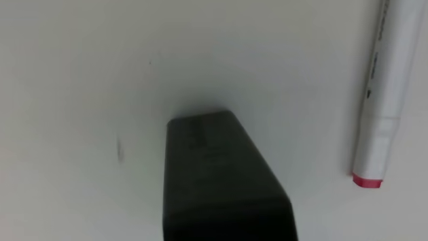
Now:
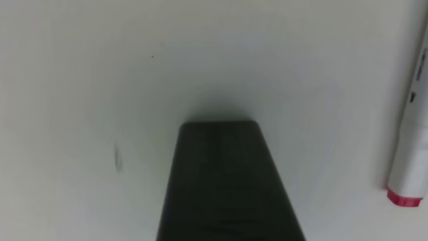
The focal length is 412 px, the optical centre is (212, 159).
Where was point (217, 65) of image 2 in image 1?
[204, 68]
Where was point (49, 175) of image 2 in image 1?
[59, 168]
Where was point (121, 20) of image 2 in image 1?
[124, 31]
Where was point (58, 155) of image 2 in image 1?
[67, 150]
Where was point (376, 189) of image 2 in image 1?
[343, 175]
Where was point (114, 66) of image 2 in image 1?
[117, 70]
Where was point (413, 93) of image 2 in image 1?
[369, 90]
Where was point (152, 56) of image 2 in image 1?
[149, 61]
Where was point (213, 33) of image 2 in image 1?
[201, 42]
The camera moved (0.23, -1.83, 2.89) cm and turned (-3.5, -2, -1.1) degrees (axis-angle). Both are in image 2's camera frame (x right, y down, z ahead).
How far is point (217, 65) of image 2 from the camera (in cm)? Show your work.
Same point in image 1: (204, 68)
Lens distortion: small
Without the rotation = (204, 68) rotated by (3.5, 2, 1.1) degrees = (220, 41)
Shift in y = 41 - 65 = -24 px
Pixels from centre = 41 - 159 = -118 px
Depth = (focal length * move down - pixels from centre * move ahead) / shift = (412 * (-1.83) - (-118) * 2.89) / (-24) = (-753.96 - (-341.02)) / (-24) = -412.94 / (-24) = 17.2 cm
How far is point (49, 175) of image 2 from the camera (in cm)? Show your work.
Same point in image 1: (59, 168)
Lens distortion: small
Without the rotation = (59, 168) rotated by (3.5, 2, 1.1) degrees = (75, 140)
Shift in y = 140 - 175 = -35 px
Pixels from centre = 140 - 159 = -19 px
Depth = (focal length * move down - pixels from centre * move ahead) / shift = (412 * (-1.83) - (-19) * 2.89) / (-35) = (-753.96 - (-54.91)) / (-35) = -699.05 / (-35) = 20.0 cm
